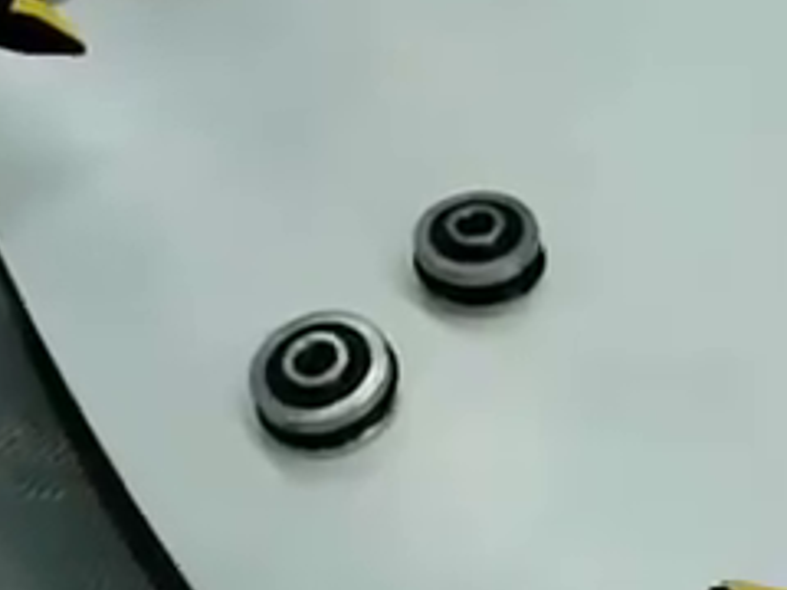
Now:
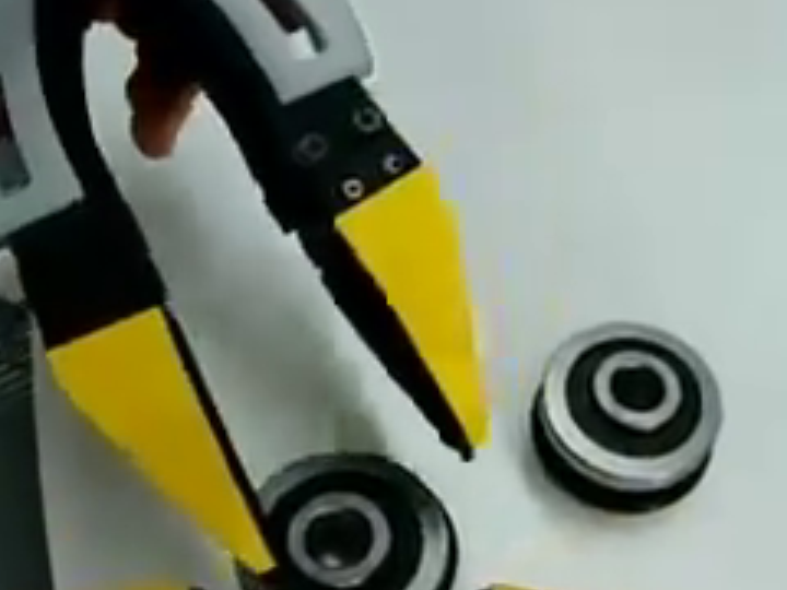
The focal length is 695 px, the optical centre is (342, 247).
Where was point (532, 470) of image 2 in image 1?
[424, 295]
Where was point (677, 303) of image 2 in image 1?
[495, 180]
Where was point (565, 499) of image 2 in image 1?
[451, 306]
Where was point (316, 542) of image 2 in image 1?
[301, 365]
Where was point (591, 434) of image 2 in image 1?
[452, 257]
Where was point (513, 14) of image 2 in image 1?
[328, 30]
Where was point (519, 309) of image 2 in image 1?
[387, 216]
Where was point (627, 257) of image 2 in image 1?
[453, 163]
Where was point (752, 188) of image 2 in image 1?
[535, 95]
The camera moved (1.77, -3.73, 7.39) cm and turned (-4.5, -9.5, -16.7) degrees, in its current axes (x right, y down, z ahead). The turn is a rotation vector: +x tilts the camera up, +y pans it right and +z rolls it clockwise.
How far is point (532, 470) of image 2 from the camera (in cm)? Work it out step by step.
Match in image 1: (424, 295)
Lens distortion: too large to triangulate
Depth by eye ≈ 14.8 cm
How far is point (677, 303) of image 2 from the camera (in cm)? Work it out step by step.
Match in image 1: (495, 180)
Lens distortion: too large to triangulate
Depth by eye ≈ 17.7 cm
